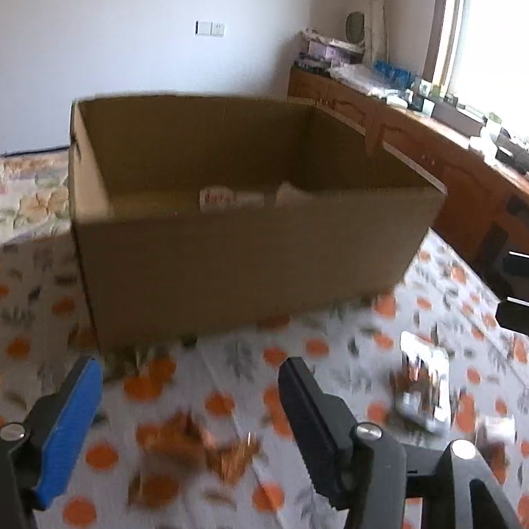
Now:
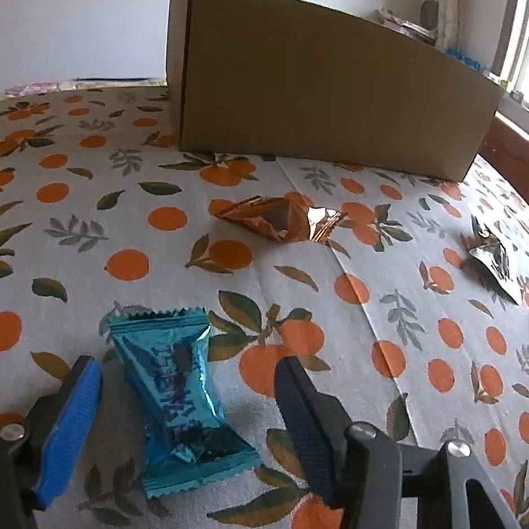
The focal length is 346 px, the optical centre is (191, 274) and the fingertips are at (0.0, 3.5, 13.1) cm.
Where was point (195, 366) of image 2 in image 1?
out of view
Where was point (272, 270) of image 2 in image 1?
[197, 497]
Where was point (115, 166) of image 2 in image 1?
[44, 386]
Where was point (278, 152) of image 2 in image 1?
[199, 330]
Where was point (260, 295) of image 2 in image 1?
[188, 523]
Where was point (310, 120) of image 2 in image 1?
[226, 305]
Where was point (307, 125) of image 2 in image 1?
[224, 309]
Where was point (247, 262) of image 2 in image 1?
[175, 494]
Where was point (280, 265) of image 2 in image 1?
[204, 490]
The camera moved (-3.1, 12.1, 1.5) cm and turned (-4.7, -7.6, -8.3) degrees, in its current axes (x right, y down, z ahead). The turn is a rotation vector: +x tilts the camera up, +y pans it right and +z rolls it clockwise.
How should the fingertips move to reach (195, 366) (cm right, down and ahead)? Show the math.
Same point in image 1: out of view, so can't triangulate
Depth by eye: about 11.3 cm
Right of the camera = (x - centre x) * depth / focal length = (195 - 191) * 11.3 / 346 = 0.1 cm
Down from the camera = (y - centre y) * depth / focal length = (366 - 274) * 11.3 / 346 = 3.0 cm
Offset = (right, down, depth) - fingertips = (0.1, 3.0, 11.3) - (0.0, 3.5, 13.1) = (0.1, -0.5, -1.8) cm
Between the fingers? yes
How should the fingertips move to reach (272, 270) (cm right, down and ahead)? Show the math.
Same point in image 1: (197, 497)
Lens distortion: too large to triangulate
Depth by eye: about 16.9 cm
Right of the camera = (x - centre x) * depth / focal length = (272 - 191) * 16.9 / 346 = 4.0 cm
Down from the camera = (y - centre y) * depth / focal length = (270 - 274) * 16.9 / 346 = -0.2 cm
Offset = (right, down, depth) - fingertips = (4.0, -0.2, 16.9) - (0.0, 3.5, 13.1) = (4.0, -3.7, 3.8) cm
Between the fingers? no
